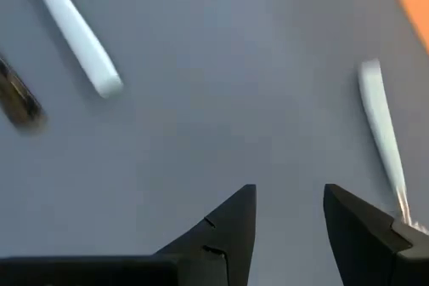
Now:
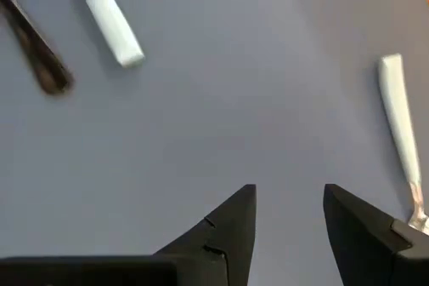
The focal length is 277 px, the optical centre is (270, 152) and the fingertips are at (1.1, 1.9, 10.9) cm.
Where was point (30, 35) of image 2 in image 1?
[6, 76]
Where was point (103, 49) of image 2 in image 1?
[78, 74]
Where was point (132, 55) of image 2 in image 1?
[110, 82]
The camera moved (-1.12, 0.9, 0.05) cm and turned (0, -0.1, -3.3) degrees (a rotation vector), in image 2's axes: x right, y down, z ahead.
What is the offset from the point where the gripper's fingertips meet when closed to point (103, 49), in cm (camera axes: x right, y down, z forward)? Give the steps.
In image 1: (78, 74)
Lens distortion: small
With the camera's turn undone = (78, 74) rotated by (0, 0.1, 3.3) degrees = (84, 63)
Disparity in x = 84 − 103 = -19 px
Pixels from centre = 84 − 270 = -186 px
Depth = (focal length × move right − pixels from centre × move ahead) ÷ disparity = (277 × (-1.12) − (-186) × 0.05) ÷ (-19) = (-310.24 − (-9.3)) ÷ (-19) = -300.94 ÷ (-19) = 15.8 cm
Right of the camera = (x − centre x) × depth ÷ focal length = (103 − 270) × 15.8 ÷ 277 = -9.5 cm
Down from the camera = (y − centre y) × depth ÷ focal length = (49 − 152) × 15.8 ÷ 277 = -5.9 cm
Offset = (right, down, depth) − fingertips = (-9.5, -5.9, 15.8) − (1.1, 1.9, 10.9) = (-10.6, -7.8, 4.9) cm
Is that point where the fingertips would close? no
